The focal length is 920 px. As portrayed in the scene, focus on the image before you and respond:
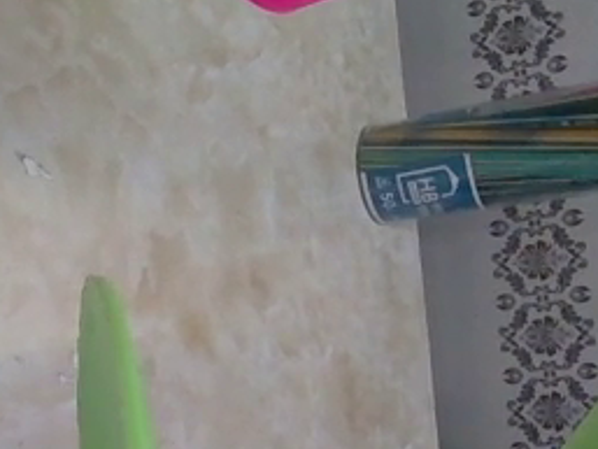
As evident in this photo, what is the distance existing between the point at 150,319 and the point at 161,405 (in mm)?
36

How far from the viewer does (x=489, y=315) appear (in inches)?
29.97

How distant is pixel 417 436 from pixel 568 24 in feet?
1.111

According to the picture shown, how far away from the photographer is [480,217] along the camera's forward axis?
77.1cm

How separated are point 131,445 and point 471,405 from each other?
70.0 cm

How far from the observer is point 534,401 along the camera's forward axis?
741 millimetres

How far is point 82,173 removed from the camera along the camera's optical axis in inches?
13.78

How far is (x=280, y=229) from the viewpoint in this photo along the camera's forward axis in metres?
0.502

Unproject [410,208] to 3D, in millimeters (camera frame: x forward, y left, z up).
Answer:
(619, -71, 9)

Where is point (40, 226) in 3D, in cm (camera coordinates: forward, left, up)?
(32.3, 9.3, 0.0)

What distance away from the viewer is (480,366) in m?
0.761

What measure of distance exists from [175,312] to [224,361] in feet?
0.150

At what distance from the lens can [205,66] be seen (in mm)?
453

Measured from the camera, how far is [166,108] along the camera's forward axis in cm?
41.4

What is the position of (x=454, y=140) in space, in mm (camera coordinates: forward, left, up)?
(596, -94, 50)

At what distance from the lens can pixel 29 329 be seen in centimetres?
30.9

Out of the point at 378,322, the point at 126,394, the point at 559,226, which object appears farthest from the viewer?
the point at 559,226

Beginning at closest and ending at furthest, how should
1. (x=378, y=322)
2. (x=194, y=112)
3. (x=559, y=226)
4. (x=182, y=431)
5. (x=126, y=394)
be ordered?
(x=126, y=394)
(x=182, y=431)
(x=194, y=112)
(x=378, y=322)
(x=559, y=226)

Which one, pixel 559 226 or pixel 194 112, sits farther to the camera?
pixel 559 226

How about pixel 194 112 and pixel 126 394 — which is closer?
pixel 126 394

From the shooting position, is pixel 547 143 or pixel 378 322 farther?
pixel 378 322

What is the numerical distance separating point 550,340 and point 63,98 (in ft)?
1.655

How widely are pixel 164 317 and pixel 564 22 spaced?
1.613 ft
